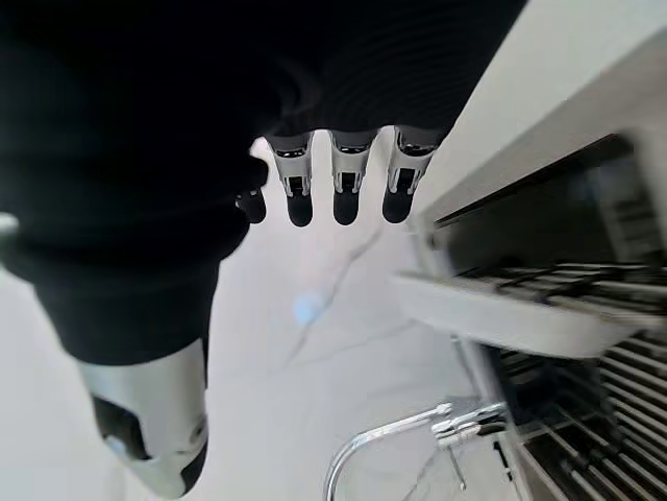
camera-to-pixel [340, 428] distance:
0.55 metres.
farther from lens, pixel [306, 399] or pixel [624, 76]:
Pixel [306, 399].
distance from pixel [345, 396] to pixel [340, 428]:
0.05 metres.
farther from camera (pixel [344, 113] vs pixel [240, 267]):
Pixel [240, 267].
